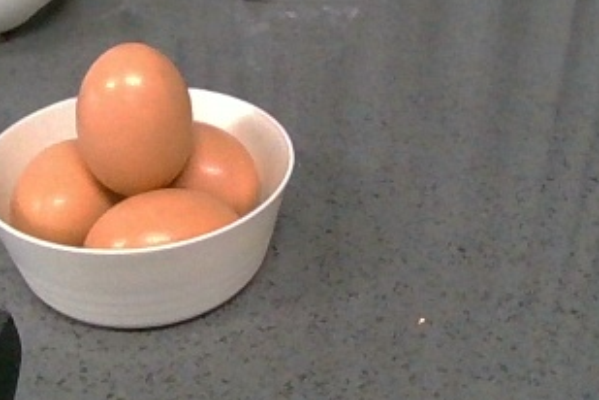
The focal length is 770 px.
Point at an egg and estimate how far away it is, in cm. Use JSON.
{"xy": [134, 113], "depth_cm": 26.8}
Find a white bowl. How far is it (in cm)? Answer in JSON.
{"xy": [140, 288], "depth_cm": 25.3}
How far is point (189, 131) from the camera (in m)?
0.286
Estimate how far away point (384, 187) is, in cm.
35.7
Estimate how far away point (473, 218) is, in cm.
33.4
